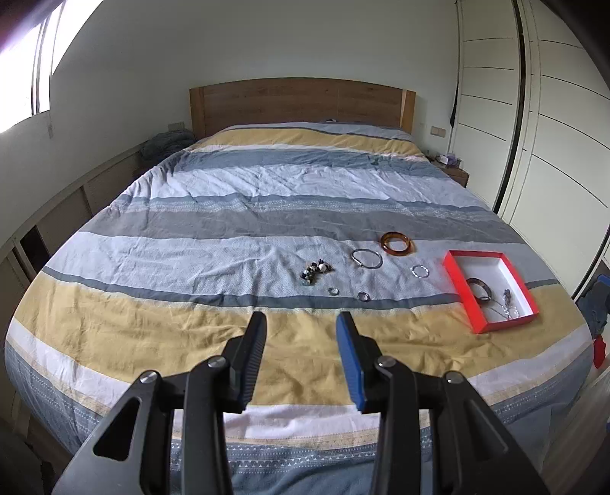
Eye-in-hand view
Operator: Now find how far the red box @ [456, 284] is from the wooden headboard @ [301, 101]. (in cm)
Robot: About 172.2 cm
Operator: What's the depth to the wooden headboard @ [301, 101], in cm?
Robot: About 153.7 cm
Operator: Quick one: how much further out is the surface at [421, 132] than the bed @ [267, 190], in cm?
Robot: About 94.7 cm
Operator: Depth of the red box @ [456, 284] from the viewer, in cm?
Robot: About 41.4 cm
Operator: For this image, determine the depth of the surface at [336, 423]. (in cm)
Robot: About 22.6 cm
